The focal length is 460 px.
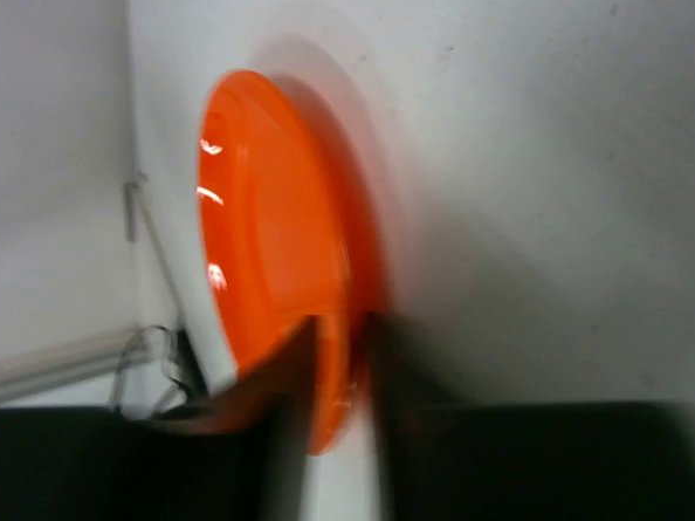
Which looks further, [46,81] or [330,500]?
[46,81]

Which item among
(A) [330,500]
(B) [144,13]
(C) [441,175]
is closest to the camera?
(C) [441,175]

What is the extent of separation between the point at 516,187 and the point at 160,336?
0.550 m

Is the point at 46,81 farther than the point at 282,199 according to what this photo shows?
Yes

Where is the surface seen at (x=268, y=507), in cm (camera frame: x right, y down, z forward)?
(-1.0, 3.2, 6.0)

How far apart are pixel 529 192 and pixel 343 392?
0.286ft

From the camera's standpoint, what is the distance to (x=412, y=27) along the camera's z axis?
109 mm

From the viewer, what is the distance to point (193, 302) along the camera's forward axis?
0.380 m

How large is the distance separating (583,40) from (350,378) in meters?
0.108

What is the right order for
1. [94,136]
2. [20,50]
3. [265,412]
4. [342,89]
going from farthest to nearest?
[94,136]
[20,50]
[342,89]
[265,412]

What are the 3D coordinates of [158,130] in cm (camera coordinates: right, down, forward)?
(-15.2, -10.4, 37.4)

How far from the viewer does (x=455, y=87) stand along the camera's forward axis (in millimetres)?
101

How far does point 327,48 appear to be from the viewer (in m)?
0.142

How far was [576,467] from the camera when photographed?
3.0cm

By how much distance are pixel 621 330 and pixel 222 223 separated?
7.22 inches

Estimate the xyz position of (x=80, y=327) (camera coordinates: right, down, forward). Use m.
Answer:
(-0.402, 0.100, 0.699)

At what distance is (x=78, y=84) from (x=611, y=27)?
0.520 metres

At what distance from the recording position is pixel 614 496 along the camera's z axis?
29 millimetres

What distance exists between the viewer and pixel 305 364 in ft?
0.334

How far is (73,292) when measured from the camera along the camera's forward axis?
2.123 feet

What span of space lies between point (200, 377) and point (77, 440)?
1.329ft

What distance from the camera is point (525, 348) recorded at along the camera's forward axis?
3.84 inches

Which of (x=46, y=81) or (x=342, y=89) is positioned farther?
(x=46, y=81)
